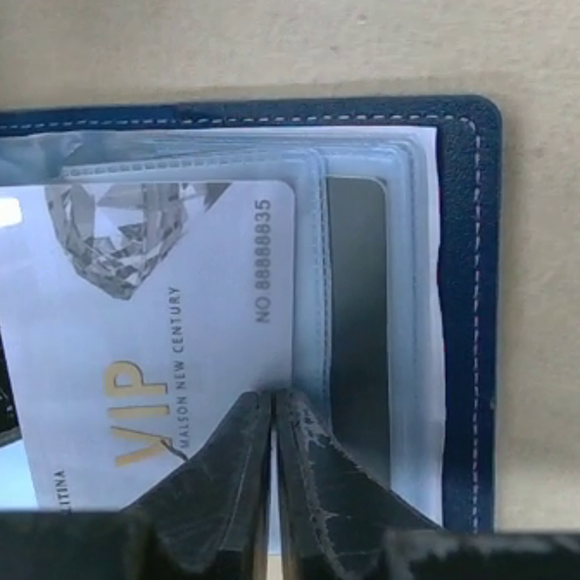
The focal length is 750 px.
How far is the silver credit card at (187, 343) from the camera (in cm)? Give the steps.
Physical span ~ 5.6 cm
Edge pixels: (4, 347), (291, 342)
Apparent span = sqrt((291 - 4)**2 + (347 - 342)**2) = 287 px
Depth = focal length * physical span / apparent span = 750 * 5.6 / 287 = 14.6 cm
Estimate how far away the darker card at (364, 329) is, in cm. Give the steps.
Physical span ~ 1.0 cm
Edge pixels: (331, 330), (387, 329)
Apparent span = sqrt((387 - 331)**2 + (330 - 329)**2) = 56 px
Depth = focal length * physical span / apparent span = 750 * 1.0 / 56 = 13.4 cm
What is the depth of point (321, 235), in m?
0.139
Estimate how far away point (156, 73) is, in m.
0.143
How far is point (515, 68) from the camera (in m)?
0.122
